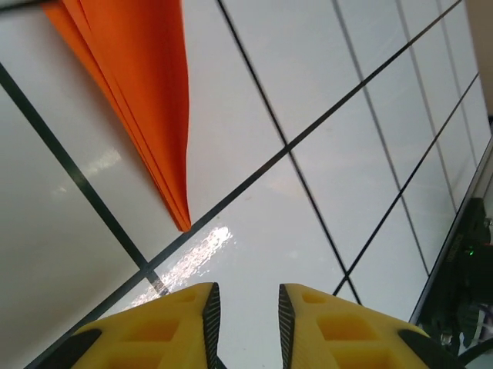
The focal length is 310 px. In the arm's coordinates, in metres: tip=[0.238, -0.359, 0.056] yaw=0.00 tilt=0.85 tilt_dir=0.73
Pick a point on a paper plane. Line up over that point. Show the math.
Paper plane: at (142, 100)
Where the gripper would land: (176, 271)
Gap right in the picture ≈ -0.017 m
Gap up in the picture ≈ 0.070 m
Picture right, in the arm's axes = (cos(yaw), sin(yaw)) = (cos(0.00), sin(0.00)) = (1.000, 0.000)
Picture up, in the arm's axes = (-sin(yaw), cos(yaw)) = (0.000, 1.000)
Move = gap right × picture right + gap up × picture up = -0.017 × (1.000, 0.000) + 0.070 × (0.000, 1.000) = (-0.017, 0.070) m
Target = tip + move = (0.238, -0.359) + (-0.017, 0.070) = (0.221, -0.289) m
Length of the move = √((-0.017)² + 0.070²) = 0.072 m
Lined up before the move (within 0.02 m)? 0.072 ≥ 0.02, so no
